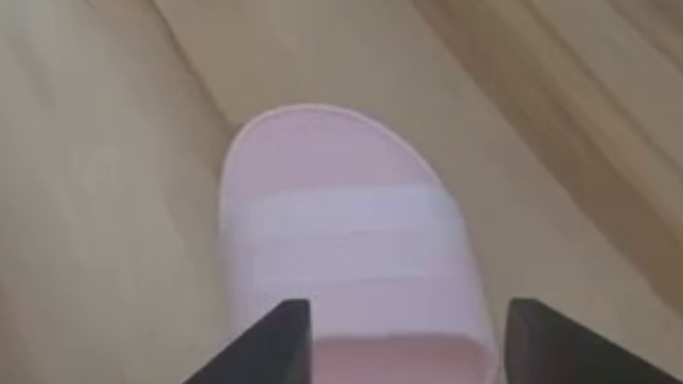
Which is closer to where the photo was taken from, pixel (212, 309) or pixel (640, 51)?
When pixel (212, 309) and pixel (640, 51) are compared by distance to the camera, the closer is pixel (212, 309).

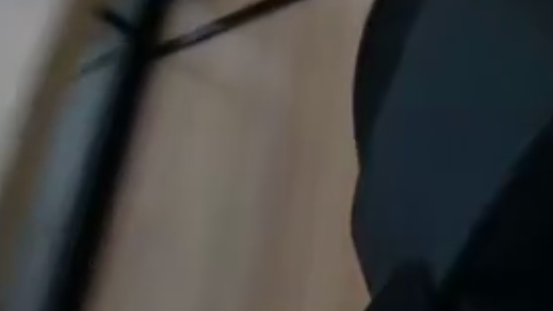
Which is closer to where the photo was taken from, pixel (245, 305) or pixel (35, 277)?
When pixel (245, 305) and pixel (35, 277) are compared by distance to the camera, the closer is pixel (245, 305).

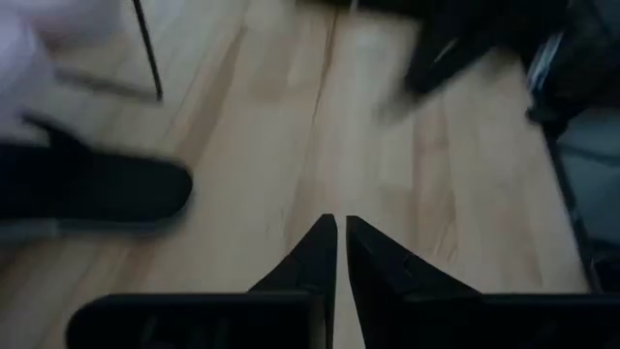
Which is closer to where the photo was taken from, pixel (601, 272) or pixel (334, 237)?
When pixel (601, 272) and pixel (334, 237) are compared by distance to the camera, the closer is pixel (334, 237).

